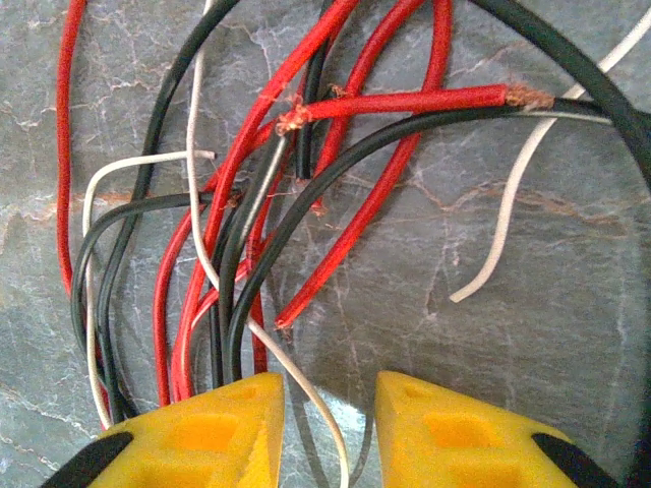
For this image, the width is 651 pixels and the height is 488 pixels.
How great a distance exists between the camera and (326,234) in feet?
0.306

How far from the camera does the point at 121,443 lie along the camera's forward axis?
0.202 ft

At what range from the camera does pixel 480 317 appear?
8.1cm

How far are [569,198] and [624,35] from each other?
28 millimetres

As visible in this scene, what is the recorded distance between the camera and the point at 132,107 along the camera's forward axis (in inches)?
4.43

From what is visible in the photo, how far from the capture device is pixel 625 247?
0.069 meters

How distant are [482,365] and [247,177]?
2.71 inches

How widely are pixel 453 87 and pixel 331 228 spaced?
0.128ft

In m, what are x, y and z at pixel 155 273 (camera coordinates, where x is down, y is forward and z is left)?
(0.010, 0.119, 0.052)

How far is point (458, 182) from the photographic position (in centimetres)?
7.9

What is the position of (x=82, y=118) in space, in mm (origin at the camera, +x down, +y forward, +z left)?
(-38, 122, 76)

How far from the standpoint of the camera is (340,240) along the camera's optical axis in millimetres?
89

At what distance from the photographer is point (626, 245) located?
6.9 cm

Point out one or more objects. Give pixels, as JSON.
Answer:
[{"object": "white wire", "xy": [307, 389]}, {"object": "wires", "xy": [254, 203]}]

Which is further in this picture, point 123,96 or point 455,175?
point 123,96

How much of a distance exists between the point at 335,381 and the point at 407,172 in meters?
0.054

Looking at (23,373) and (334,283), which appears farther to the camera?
(23,373)

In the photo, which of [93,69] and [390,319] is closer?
[390,319]
